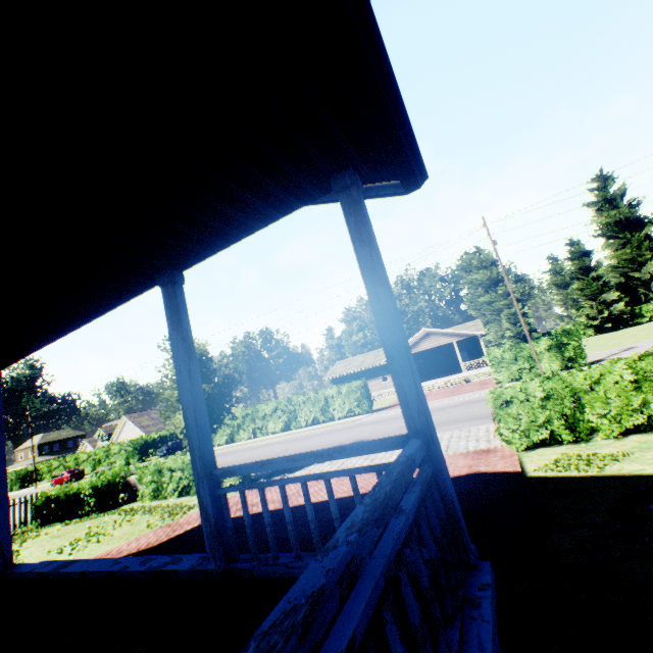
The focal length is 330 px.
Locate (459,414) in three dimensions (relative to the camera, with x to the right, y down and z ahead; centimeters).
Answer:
(703, 466, 1725)

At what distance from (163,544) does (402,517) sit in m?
8.66

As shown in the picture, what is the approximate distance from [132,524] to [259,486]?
34.1 feet

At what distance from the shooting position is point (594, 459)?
720 cm

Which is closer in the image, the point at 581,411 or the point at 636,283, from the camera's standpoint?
the point at 581,411

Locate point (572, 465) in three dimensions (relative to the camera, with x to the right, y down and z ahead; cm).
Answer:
(540, 305, 715)

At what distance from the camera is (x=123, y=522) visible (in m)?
10.9

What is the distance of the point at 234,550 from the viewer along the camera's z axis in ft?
11.3

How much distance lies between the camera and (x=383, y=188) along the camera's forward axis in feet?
11.5

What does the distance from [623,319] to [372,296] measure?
70809 mm

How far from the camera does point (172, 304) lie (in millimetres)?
3959

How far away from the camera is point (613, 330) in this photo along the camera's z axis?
57250mm

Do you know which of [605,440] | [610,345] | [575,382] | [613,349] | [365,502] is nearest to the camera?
[365,502]

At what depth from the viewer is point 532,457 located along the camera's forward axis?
27.9 ft

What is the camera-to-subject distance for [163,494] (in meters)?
15.1

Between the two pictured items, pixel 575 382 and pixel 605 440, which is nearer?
pixel 605 440

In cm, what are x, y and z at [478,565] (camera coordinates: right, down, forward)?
(112, 178, 242)

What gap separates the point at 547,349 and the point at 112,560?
2668 centimetres

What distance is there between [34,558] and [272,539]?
1021cm

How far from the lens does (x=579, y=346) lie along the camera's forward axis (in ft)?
74.7

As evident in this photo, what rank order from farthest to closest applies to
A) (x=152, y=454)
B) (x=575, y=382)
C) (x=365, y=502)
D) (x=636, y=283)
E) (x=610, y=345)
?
1. (x=636, y=283)
2. (x=152, y=454)
3. (x=610, y=345)
4. (x=575, y=382)
5. (x=365, y=502)

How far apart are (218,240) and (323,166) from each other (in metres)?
1.47

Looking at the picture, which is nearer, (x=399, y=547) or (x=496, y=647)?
(x=399, y=547)
